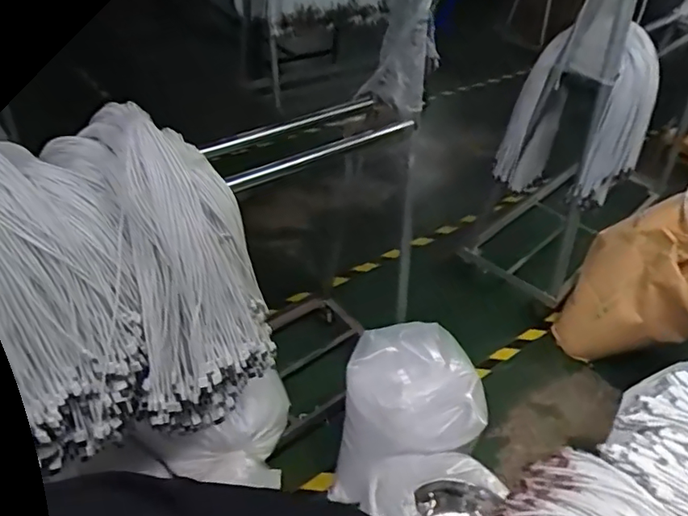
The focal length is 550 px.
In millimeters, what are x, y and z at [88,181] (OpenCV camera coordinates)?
(-385, -115, 822)

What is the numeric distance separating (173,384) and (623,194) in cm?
226.4

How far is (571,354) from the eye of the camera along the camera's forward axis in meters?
1.900

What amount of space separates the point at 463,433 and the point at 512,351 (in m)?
0.762

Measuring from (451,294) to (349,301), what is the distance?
1.299 ft

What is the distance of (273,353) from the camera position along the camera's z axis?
119.1 centimetres

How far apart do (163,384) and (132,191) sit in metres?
0.320

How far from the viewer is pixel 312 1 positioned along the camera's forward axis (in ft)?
6.666

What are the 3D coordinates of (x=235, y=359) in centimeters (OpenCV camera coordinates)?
(-19.2, 18.0, 96.2)

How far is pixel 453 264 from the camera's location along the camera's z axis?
2.126 m

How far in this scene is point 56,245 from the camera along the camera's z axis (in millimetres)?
751

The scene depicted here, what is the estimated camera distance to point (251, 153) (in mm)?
1189

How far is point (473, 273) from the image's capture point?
210.9cm

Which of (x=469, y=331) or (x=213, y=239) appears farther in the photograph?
(x=469, y=331)

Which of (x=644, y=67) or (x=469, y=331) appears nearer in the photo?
(x=644, y=67)

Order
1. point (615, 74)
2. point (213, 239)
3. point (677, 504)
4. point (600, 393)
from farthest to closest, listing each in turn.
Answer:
point (600, 393) > point (615, 74) > point (213, 239) > point (677, 504)

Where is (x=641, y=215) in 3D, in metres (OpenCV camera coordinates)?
(0.988, -0.140, 1.811)

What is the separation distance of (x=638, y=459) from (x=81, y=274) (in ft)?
2.499

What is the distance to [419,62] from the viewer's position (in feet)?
4.143

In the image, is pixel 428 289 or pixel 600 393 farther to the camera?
pixel 428 289

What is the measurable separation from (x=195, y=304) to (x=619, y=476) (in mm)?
654

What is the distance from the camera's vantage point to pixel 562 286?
1984mm

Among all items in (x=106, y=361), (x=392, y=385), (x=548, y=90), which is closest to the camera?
(x=106, y=361)
